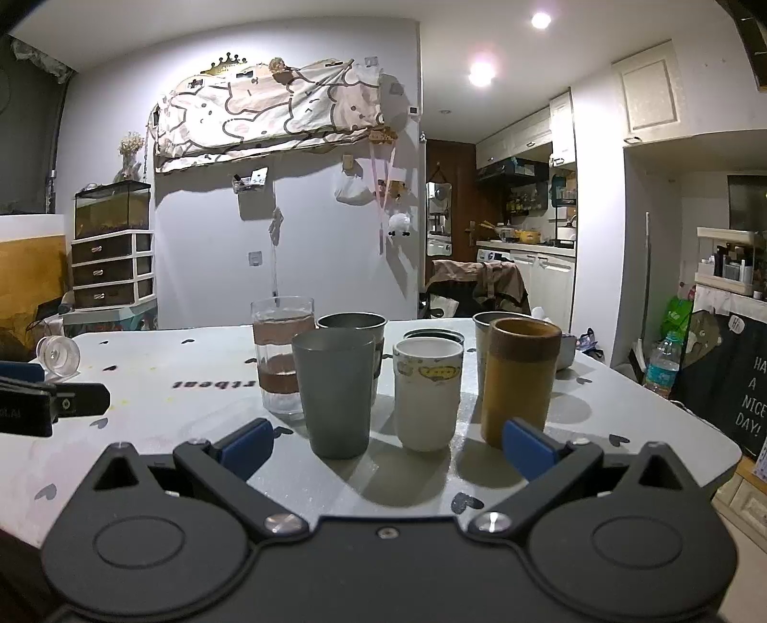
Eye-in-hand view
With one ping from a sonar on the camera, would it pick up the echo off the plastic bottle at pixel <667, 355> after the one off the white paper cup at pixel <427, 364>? yes
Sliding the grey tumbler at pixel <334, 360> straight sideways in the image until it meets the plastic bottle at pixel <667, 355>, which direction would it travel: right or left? right
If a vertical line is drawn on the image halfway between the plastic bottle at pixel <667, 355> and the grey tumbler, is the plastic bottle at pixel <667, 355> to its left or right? right
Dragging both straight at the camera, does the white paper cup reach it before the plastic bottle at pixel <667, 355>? yes
